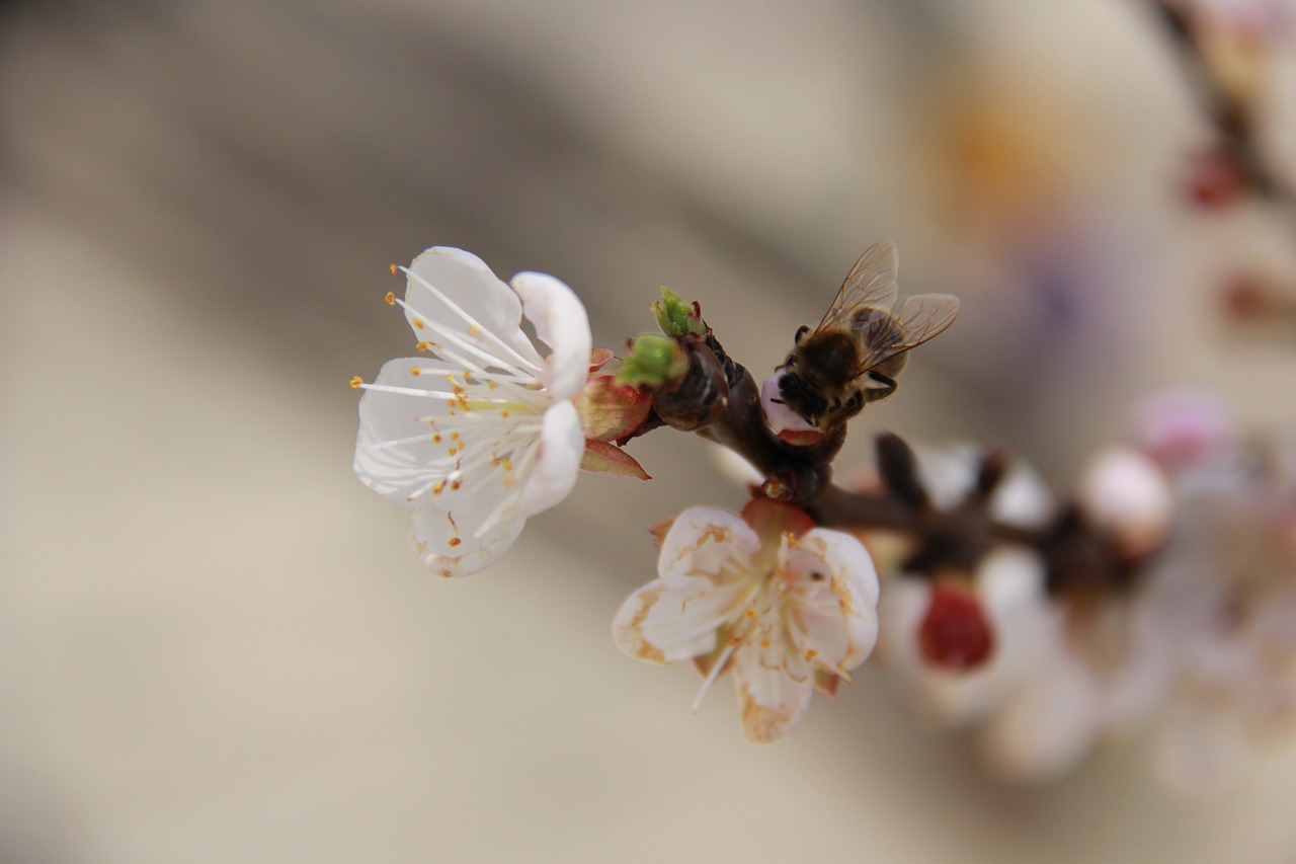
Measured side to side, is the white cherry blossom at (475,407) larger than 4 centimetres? No
